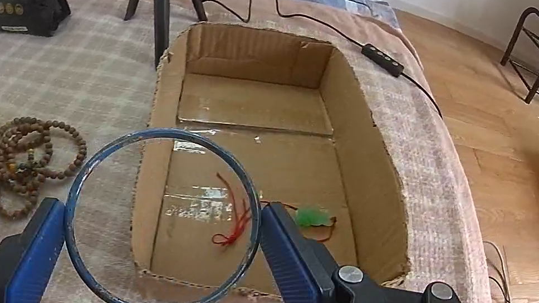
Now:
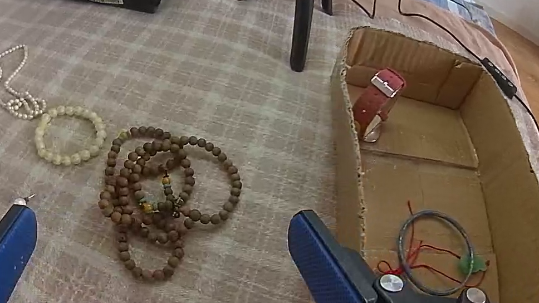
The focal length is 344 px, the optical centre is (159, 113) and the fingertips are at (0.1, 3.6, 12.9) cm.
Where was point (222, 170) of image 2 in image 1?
[75, 144]
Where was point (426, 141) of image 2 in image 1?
[270, 114]
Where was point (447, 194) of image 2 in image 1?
[291, 157]
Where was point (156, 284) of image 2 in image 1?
[16, 222]
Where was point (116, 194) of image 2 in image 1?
out of view
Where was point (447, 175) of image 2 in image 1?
[293, 141]
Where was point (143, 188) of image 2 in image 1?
[15, 157]
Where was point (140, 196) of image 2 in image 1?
[11, 162]
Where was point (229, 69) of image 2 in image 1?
[98, 73]
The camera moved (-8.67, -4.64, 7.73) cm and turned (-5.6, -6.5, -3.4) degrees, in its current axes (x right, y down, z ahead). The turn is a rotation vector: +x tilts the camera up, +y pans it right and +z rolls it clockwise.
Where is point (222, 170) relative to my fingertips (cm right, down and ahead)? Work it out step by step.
Match in image 1: (75, 144)
Lens distortion: small
With the camera's turn undone = (75, 144) rotated by (5.6, 6.5, 3.4) degrees = (115, 106)
Parallax in x = 115 - 222 = -107 px
Pixels from centre = 115 - 159 = -44 px
Depth = (focal length × move right - pixels from centre × move ahead) / parallax = (344 × (-8.67) - (-44) × 7.73) / (-107) = (-2982.48 - (-340.12)) / (-107) = -2642.36 / (-107) = 24.7 cm
Right of the camera ≈ 4.7 cm
Down from the camera ≈ 4.2 cm
From the fingertips = (right, down, depth) - fingertips = (4.7, 4.2, 24.7) - (0.1, 3.6, 12.9) = (4.6, 0.6, 11.8) cm
Would closing now pinch that exact spot? no
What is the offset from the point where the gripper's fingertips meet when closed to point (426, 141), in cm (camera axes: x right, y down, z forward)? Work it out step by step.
Match in image 1: (270, 114)
Lens distortion: too large to triangulate
Depth by eye ≈ 23.1 cm
Right of the camera ≈ 23.2 cm
Down from the camera ≈ 2.5 cm
From the fingertips = (right, down, depth) - fingertips = (23.2, 2.5, 23.1) - (0.1, 3.6, 12.9) = (23.1, -1.1, 10.2) cm
Would closing now pinch that exact spot? no
